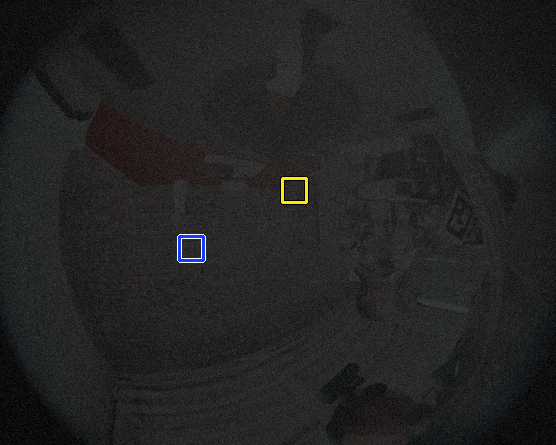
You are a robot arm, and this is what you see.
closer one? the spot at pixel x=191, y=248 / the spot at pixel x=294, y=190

spot at pixel x=191, y=248

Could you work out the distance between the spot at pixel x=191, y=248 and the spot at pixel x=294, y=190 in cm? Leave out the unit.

113.1

